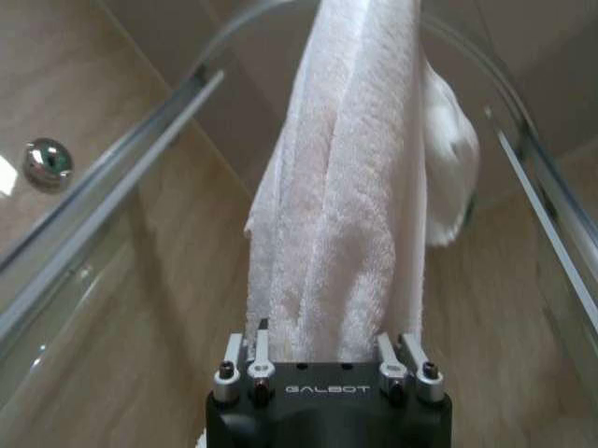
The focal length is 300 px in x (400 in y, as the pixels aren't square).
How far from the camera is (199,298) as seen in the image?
916 mm

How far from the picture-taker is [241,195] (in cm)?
120.0

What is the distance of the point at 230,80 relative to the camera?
40.46 inches

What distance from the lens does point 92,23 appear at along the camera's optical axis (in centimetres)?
94.1

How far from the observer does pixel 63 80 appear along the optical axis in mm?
811

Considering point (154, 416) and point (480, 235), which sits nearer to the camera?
point (154, 416)

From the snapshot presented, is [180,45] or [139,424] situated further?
[180,45]

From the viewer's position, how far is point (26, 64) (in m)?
0.757

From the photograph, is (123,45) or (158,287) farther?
(123,45)

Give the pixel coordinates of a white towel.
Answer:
(347,215)

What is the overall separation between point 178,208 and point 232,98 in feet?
1.141

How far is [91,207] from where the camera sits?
36.0 centimetres

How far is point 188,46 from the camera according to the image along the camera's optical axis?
1005 millimetres

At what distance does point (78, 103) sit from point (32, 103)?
0.337 feet

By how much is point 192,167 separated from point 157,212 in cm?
20.4

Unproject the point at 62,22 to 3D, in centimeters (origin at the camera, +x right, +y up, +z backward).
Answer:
(-69.9, 43.9, -86.5)

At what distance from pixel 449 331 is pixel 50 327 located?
102.1 cm

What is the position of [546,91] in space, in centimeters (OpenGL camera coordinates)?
(72.4, 30.5, -91.0)
